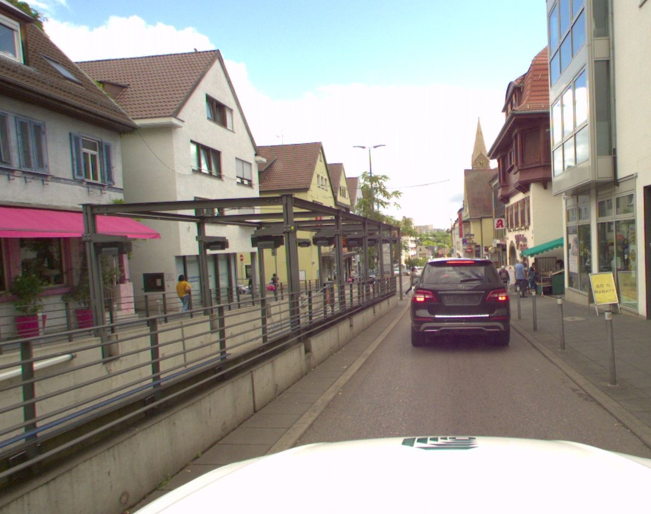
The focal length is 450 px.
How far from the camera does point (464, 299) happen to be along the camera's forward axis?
7.77 m

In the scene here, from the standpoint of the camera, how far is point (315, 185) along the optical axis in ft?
145

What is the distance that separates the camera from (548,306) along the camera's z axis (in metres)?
13.9

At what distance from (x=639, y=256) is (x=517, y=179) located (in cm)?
1412

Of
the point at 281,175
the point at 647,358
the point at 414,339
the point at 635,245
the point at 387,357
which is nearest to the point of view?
the point at 647,358

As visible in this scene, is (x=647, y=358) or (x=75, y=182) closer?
(x=647, y=358)

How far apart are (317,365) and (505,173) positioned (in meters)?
25.5

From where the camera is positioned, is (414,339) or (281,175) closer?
(414,339)

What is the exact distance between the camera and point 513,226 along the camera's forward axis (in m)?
27.3

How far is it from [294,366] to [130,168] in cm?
1919

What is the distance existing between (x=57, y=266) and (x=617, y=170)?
20559 millimetres

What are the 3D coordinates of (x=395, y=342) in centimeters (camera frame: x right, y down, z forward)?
(147, 175, 920)

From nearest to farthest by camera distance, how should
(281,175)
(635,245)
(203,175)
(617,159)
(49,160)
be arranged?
(635,245) < (617,159) < (49,160) < (203,175) < (281,175)

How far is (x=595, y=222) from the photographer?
40.4 feet

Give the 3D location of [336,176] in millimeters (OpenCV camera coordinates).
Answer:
(1707, -9266, 54301)

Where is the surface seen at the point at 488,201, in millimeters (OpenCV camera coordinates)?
(21564, -7225, 56827)

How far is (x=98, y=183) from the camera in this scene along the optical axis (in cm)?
1854

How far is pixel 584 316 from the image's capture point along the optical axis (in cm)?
1087

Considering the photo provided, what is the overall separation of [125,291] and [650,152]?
59.5 ft

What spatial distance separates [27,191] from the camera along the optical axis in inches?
621

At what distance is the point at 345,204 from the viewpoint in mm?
56424

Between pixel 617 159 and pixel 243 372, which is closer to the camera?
pixel 243 372

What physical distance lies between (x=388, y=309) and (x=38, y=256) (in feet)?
46.1
